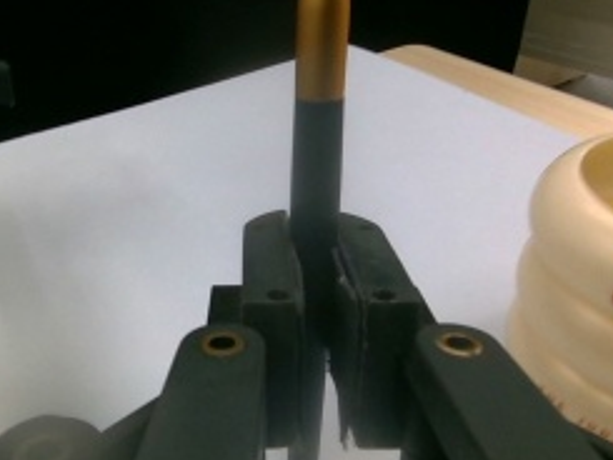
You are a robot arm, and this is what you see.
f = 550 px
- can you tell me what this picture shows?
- a dark gripper is holding a thin stick with a gold-coloured section upright over a white surface, with a cream ridged container off to the right.
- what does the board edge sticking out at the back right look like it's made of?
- light wood, by the look of it
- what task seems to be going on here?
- the gripper seems to be moving a thin stick-like tool it has picked up.
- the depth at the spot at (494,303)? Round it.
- approx. 29 cm
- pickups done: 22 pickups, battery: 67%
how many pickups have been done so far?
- 22 pickups
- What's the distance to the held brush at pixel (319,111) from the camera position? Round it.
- approx. 8 cm
